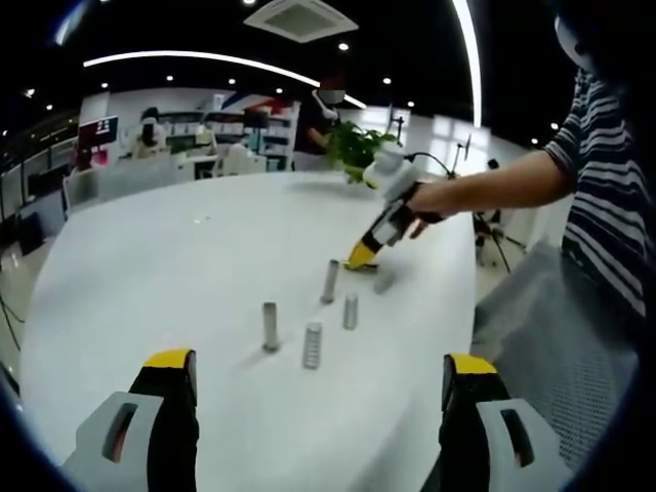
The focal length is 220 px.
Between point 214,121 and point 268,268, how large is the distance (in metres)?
4.855

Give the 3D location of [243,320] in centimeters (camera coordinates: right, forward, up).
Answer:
(-9.3, 22.6, -7.6)

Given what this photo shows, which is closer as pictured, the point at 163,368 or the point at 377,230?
the point at 163,368

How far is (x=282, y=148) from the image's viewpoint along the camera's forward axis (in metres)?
4.692

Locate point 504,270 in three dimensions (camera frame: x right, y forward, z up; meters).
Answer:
(2.661, 2.404, -0.243)

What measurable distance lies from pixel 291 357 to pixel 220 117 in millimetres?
5086

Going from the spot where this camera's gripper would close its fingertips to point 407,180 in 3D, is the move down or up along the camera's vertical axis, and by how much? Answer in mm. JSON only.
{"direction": "up", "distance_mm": 162}

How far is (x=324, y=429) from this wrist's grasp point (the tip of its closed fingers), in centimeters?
8.3

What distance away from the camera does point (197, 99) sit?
10.050ft

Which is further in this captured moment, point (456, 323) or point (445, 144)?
point (445, 144)

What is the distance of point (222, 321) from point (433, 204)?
0.315 metres

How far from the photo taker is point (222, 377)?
15.7 centimetres

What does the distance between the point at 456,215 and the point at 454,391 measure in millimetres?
1127

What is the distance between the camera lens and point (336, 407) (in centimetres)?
15.1

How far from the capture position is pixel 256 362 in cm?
18.1

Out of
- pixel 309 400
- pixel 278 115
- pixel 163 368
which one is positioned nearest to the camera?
pixel 163 368

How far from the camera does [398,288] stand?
0.326 m

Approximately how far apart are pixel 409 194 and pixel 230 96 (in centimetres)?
525.5

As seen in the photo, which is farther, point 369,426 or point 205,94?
point 205,94

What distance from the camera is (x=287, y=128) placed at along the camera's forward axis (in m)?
4.569

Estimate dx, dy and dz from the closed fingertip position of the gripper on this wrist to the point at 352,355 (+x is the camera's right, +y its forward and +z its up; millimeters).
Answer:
(24, 91, -46)

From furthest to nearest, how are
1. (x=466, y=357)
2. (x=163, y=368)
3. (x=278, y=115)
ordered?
(x=278, y=115)
(x=466, y=357)
(x=163, y=368)

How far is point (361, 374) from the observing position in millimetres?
185

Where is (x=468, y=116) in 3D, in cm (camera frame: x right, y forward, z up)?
(291.4, 302.2, 279.4)

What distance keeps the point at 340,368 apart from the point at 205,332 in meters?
0.147

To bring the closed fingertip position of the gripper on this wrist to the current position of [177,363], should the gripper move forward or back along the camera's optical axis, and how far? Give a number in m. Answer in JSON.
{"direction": "back", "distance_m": 0.039}

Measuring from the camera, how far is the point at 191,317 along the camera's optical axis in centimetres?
21.1
